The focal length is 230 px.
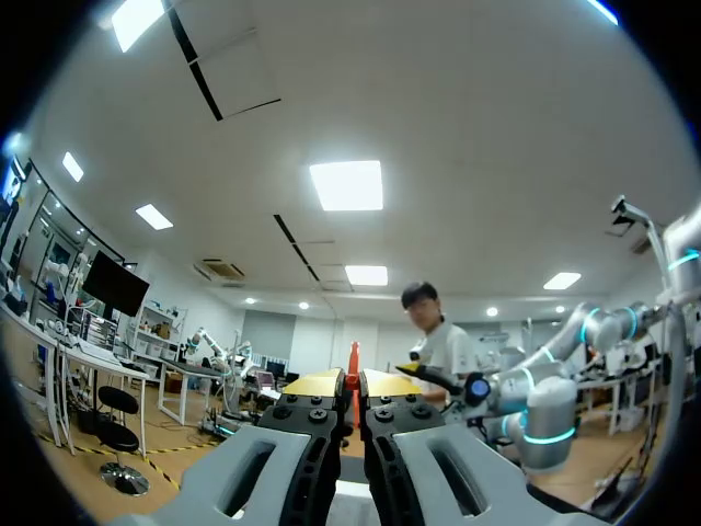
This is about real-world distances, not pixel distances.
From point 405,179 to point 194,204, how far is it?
242.1 centimetres

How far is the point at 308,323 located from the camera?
5.634 metres

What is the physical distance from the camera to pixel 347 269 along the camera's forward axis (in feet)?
11.175

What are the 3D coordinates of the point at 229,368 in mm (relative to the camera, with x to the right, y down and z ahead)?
(-1560, 1206, 2383)

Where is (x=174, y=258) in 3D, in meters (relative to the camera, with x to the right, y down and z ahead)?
(-3.544, -0.258, 3.531)

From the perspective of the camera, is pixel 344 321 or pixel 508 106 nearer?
pixel 508 106

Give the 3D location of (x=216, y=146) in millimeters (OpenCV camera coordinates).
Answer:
(-1216, -1091, 1542)

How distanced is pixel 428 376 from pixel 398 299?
3846 millimetres

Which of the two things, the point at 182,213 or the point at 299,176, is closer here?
the point at 299,176

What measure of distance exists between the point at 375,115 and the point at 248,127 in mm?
975

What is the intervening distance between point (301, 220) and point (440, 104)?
73.31 inches

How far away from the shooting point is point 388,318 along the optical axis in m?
5.261

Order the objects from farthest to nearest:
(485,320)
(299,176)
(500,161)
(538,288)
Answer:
1. (485,320)
2. (538,288)
3. (299,176)
4. (500,161)

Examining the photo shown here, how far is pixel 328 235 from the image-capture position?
273.1 cm

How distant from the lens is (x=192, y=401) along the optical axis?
290.6cm

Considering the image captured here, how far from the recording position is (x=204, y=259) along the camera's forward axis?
3518 mm

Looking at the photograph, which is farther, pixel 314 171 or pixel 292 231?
pixel 292 231

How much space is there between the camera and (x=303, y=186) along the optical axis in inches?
80.10

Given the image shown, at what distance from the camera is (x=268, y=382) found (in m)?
2.351

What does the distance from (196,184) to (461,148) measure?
2591 millimetres

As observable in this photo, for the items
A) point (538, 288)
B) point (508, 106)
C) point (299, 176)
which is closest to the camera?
point (508, 106)

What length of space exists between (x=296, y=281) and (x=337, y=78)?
11.247ft

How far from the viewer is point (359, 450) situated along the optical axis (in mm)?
2473
